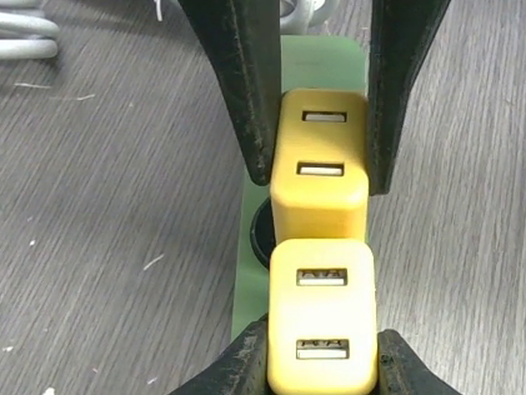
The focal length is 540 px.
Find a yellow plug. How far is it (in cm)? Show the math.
Position in the image: (320, 184)
Edges: (274, 165), (364, 165)
Size in pixels = 364 − 274 = 90 px
Actual size ≈ 2.3 cm
Distance from the camera = focal length × actual size ÷ size in pixels = 540 × 2.3 ÷ 90 = 13.8 cm
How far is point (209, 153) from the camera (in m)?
0.241
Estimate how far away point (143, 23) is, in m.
0.272
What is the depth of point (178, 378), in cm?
19.8
